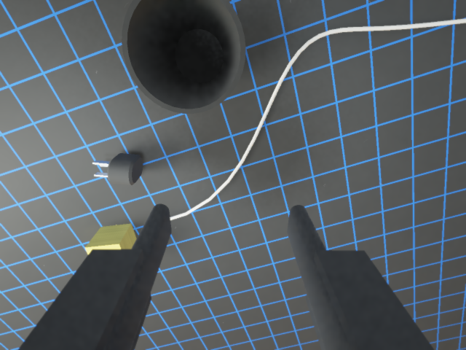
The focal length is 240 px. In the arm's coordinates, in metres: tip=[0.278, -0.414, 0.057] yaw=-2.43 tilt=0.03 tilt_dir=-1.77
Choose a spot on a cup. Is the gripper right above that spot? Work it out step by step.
Cup: at (184, 52)
Going straight down, the gripper lands at: (227, 144)
Offset right in the image: about -0.038 m
Offset up in the image: about 0.087 m
Image right, in the arm's axes = (cos(yaw), sin(yaw)) = (cos(-2.43), sin(-2.43)) = (-0.757, -0.653)
Image up, in the arm's axes = (-sin(yaw), cos(yaw)) = (0.653, -0.757)
Move = offset right * image right + offset up * image up = -0.038 * (-0.757, -0.653) + 0.087 * (0.653, -0.757) = (0.086, -0.041) m
New position = tip + move = (0.278, -0.414) + (0.086, -0.041) = (0.364, -0.455) m
Distance to move = sqrt(0.086^2 + (-0.041)^2) = 0.095 m
Lined up (within 0.02 m)? 0.095 >= 0.02, so no
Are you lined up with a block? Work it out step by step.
Block: at (113, 238)
Going straight down, the gripper lands at: (227, 144)
Offset right in the image: about -0.127 m
Offset up in the image: about -0.099 m
Image right, in the arm's axes = (cos(yaw), sin(yaw)) = (cos(-2.43), sin(-2.43)) = (-0.757, -0.653)
Image up, in the arm's axes = (-sin(yaw), cos(yaw)) = (0.653, -0.757)
Move = offset right * image right + offset up * image up = -0.127 * (-0.757, -0.653) + (-0.099) * (0.653, -0.757) = (0.031, 0.158) m
New position = tip + move = (0.278, -0.414) + (0.031, 0.158) = (0.309, -0.256) m
Distance to move = sqrt(0.031^2 + 0.158^2) = 0.161 m
Lined up (within 0.02 m)? 0.161 >= 0.02, so no
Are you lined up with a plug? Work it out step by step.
Plug: at (122, 168)
Going straight down, the gripper lands at: (227, 144)
Offset right in the image: about -0.098 m
Offset up in the image: about -0.012 m
Image right, in the arm's axes = (cos(yaw), sin(yaw)) = (cos(-2.43), sin(-2.43)) = (-0.757, -0.653)
Image up, in the arm's axes = (-sin(yaw), cos(yaw)) = (0.653, -0.757)
Move = offset right * image right + offset up * image up = -0.098 * (-0.757, -0.653) + (-0.012) * (0.653, -0.757) = (0.066, 0.073) m
New position = tip + move = (0.278, -0.414) + (0.066, 0.073) = (0.344, -0.341) m
Distance to move = sqrt(0.066^2 + 0.073^2) = 0.098 m
Lined up (within 0.02 m)? 0.098 >= 0.02, so no
